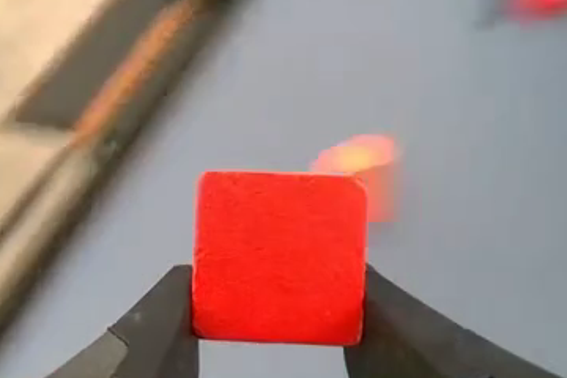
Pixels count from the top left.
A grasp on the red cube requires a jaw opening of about 2.9 cm.
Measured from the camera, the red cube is 8.7 cm away.
